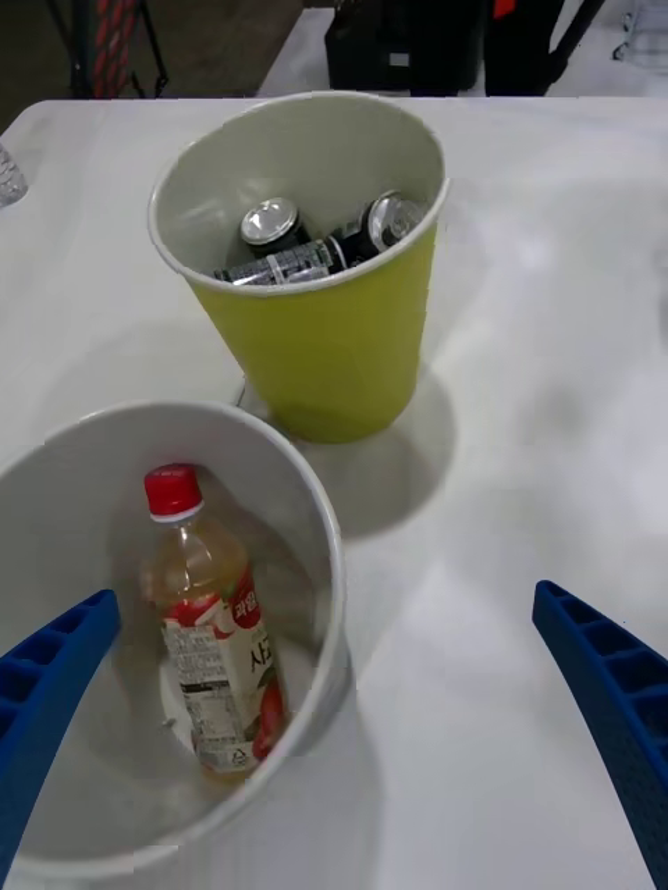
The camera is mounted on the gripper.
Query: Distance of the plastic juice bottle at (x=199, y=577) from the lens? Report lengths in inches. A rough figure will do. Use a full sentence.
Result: Relative to the camera, the plastic juice bottle at (x=199, y=577) sits at a depth of 13 in.
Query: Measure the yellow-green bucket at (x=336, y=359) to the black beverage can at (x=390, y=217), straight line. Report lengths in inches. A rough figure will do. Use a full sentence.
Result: Measured point to point, the yellow-green bucket at (x=336, y=359) and the black beverage can at (x=390, y=217) are 4 in apart.
